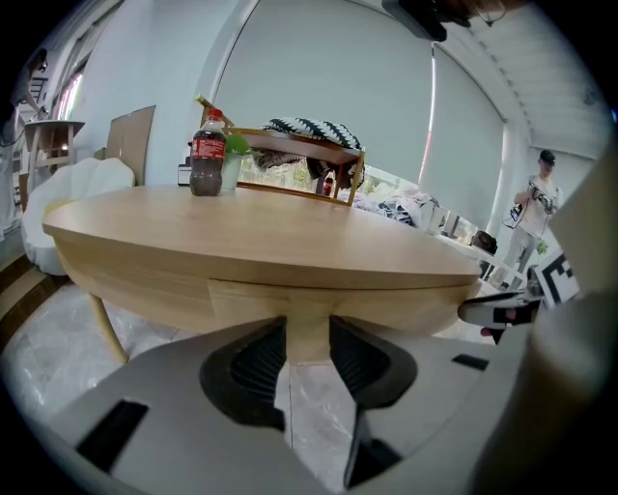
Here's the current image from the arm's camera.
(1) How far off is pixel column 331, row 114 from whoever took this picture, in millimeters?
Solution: 786 millimeters
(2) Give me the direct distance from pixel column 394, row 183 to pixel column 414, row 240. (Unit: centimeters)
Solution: 132.4 centimeters
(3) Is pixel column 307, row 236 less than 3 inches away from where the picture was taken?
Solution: Nope
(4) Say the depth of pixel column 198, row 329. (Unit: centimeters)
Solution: 10.5 centimeters
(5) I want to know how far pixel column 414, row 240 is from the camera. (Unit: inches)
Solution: 7.7 inches
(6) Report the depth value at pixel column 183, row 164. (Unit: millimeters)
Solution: 331 millimeters
